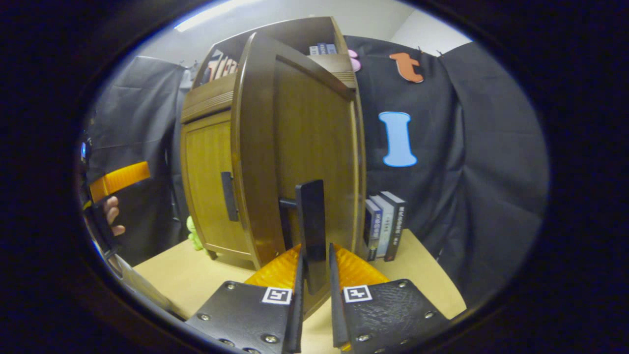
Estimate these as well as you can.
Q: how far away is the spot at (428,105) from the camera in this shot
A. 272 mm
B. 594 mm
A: B. 594 mm
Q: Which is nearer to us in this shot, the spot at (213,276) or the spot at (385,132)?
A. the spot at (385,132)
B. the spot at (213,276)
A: B. the spot at (213,276)
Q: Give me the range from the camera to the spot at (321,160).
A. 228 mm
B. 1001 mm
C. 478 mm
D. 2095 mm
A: A. 228 mm
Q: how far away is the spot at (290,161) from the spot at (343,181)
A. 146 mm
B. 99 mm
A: A. 146 mm
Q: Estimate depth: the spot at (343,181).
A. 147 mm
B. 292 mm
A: B. 292 mm
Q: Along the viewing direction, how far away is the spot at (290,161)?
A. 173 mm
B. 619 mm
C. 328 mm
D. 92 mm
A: A. 173 mm
